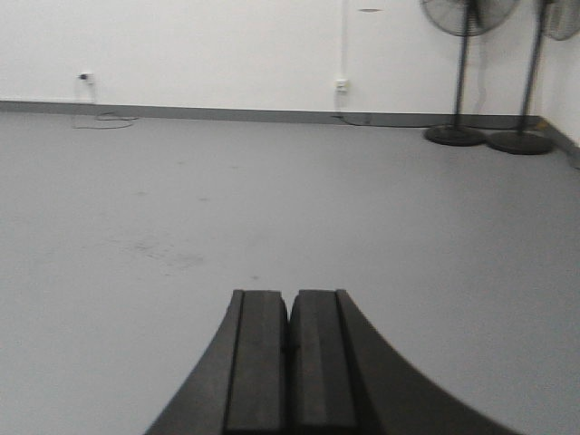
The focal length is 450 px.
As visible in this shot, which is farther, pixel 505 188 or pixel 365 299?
pixel 505 188

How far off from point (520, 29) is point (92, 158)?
2.79m

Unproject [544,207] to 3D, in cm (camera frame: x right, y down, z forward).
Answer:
(118.8, 2.3, 210.7)

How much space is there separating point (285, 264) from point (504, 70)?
216.4 centimetres

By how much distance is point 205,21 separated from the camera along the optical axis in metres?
3.20

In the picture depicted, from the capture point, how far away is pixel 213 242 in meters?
1.90

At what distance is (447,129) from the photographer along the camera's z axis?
3.05 metres

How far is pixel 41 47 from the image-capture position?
3489mm

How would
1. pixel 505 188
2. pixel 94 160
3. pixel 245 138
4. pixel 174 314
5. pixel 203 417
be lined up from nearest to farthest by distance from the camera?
1. pixel 203 417
2. pixel 174 314
3. pixel 505 188
4. pixel 94 160
5. pixel 245 138

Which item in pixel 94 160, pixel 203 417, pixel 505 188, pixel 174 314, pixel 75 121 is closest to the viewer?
pixel 203 417

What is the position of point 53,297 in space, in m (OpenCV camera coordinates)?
(-0.821, 0.334, 1.579)

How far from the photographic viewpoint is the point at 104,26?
3335 mm

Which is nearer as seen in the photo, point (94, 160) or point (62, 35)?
point (94, 160)

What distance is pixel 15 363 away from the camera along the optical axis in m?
1.31

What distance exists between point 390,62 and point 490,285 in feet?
6.44

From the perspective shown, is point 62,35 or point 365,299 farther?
point 62,35

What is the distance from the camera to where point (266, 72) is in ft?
10.77

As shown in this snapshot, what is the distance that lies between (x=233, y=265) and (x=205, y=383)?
1659 mm

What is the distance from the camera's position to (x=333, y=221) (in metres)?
2.04

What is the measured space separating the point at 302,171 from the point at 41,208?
4.395 feet

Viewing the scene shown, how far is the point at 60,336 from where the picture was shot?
141.2 cm

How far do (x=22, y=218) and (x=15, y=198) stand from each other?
26.7 centimetres

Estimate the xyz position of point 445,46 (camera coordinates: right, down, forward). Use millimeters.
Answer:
(1035, -1029, 2989)
